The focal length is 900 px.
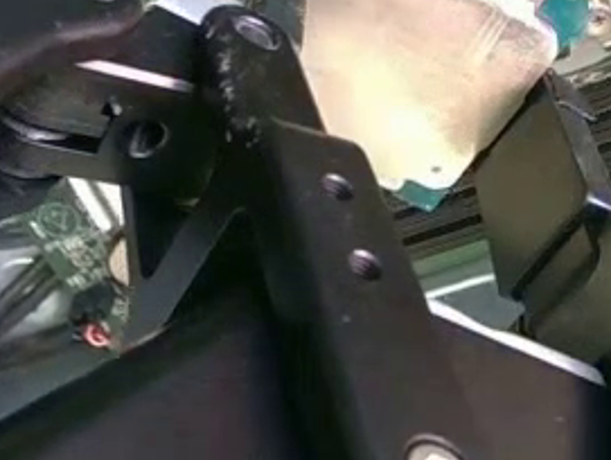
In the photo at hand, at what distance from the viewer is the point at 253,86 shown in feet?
0.33

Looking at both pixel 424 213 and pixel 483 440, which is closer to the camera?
pixel 483 440

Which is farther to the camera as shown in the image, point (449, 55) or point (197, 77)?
point (449, 55)

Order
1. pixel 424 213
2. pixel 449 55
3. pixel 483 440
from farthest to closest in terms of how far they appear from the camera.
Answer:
pixel 424 213, pixel 449 55, pixel 483 440

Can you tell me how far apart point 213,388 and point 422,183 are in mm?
94

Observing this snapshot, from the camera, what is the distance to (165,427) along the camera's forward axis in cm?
6.7

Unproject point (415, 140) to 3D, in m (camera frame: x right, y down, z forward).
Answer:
(0.019, -0.015, 0.151)

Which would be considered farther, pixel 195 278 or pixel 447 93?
pixel 447 93

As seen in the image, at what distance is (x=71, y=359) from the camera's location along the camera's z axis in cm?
32.4

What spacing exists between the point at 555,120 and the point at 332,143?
5.6 centimetres

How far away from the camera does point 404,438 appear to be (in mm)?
66

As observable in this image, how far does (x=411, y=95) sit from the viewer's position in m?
0.14

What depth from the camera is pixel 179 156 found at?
0.11 metres

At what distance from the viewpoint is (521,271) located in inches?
5.10

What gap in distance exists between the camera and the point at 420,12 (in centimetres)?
13.4

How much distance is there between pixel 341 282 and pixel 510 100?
7.9cm

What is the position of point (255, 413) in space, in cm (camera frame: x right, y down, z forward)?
(-0.4, 1.4, 7.1)

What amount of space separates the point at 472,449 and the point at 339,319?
0.01 metres

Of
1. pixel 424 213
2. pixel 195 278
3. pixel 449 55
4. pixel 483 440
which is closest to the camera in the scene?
pixel 483 440

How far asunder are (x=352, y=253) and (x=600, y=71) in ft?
0.59

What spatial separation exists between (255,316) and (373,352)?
0.041ft

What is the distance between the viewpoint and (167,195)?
0.361 feet

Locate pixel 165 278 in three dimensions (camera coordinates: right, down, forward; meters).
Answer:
(-0.015, 0.005, 0.101)
